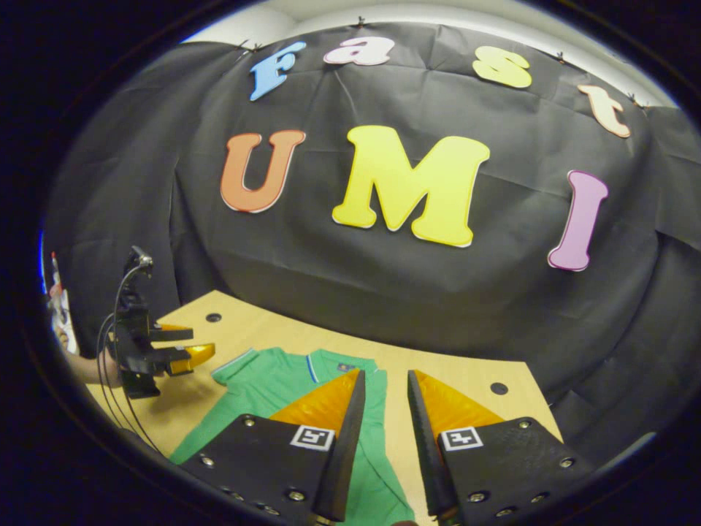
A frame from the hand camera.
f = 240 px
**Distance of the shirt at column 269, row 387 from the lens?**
41 cm

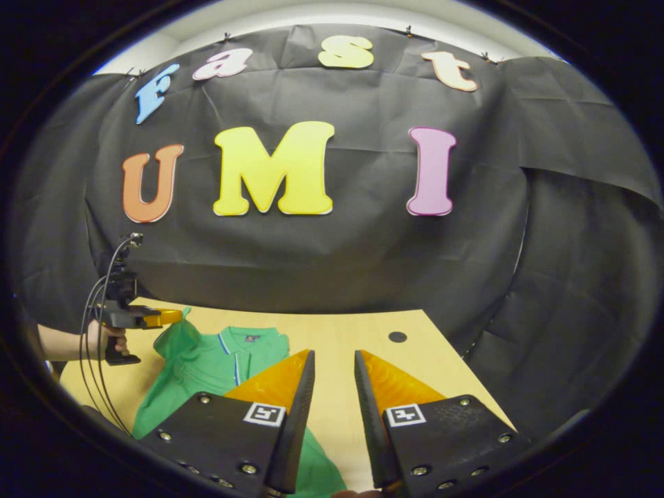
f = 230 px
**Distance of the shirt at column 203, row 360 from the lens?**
40 cm

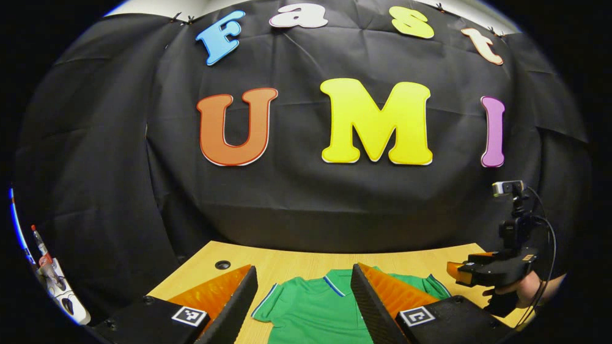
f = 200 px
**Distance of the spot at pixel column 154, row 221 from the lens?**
59 cm

